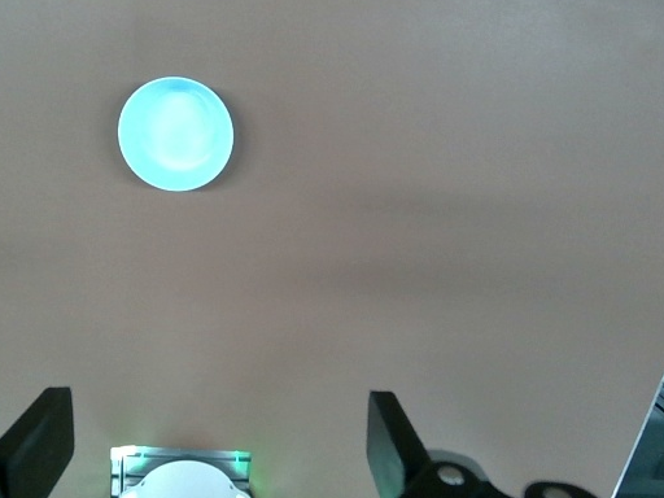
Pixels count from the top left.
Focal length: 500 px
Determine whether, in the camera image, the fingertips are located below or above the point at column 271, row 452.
above
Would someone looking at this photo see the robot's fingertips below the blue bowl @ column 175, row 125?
yes
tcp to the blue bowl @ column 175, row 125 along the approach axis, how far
412 mm
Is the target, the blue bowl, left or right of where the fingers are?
left
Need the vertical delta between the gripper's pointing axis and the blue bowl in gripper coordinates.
up 117 mm
